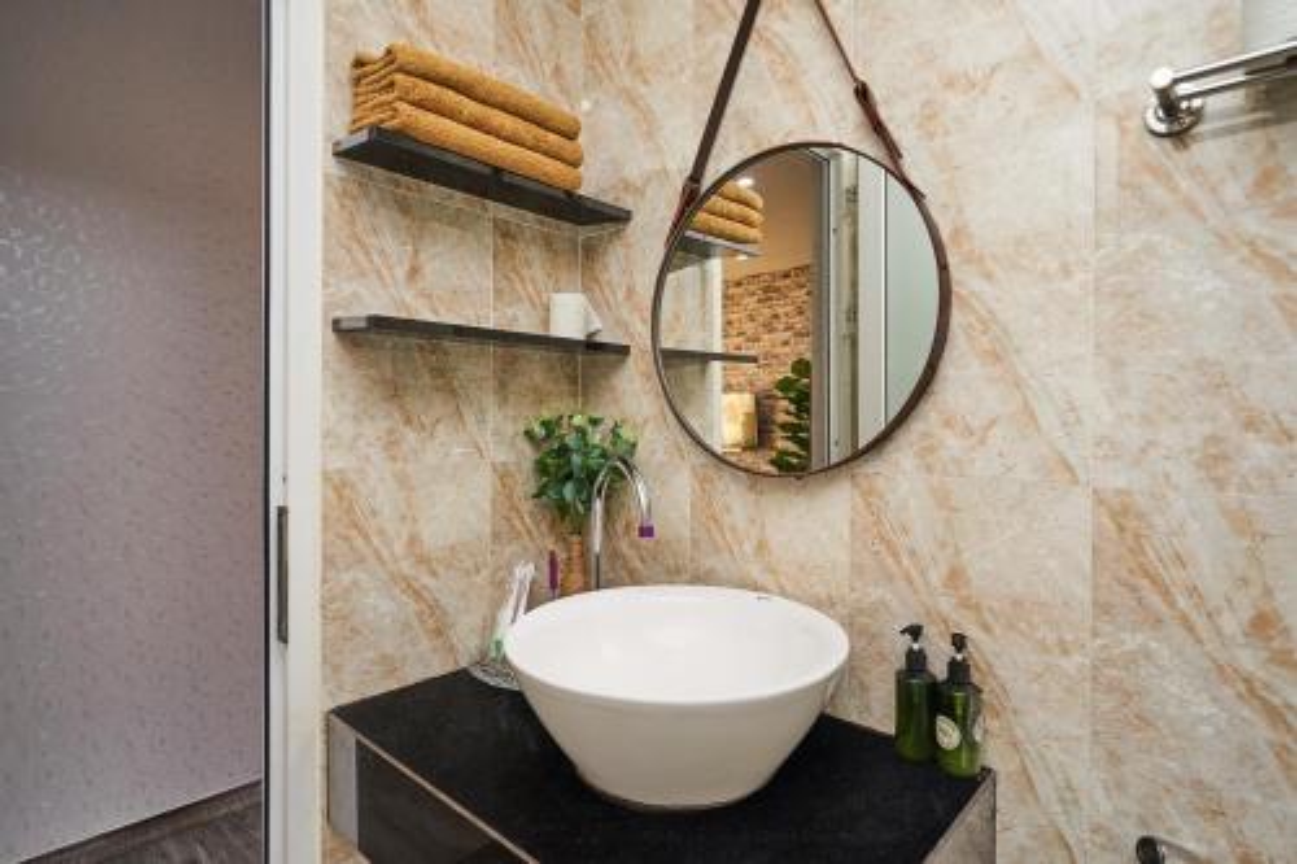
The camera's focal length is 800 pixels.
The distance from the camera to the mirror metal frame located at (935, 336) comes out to 108.2 cm.
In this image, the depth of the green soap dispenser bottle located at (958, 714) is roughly 101.6 cm.
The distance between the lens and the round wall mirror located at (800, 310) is 122.8 cm.
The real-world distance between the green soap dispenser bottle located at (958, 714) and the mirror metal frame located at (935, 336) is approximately 49.3 cm.
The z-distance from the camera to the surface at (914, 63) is 111.3 cm.
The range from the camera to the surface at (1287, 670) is 86.6 cm.
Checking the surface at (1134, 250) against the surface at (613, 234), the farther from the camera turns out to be the surface at (613, 234).
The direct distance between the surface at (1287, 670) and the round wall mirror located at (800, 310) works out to 73.5 cm.
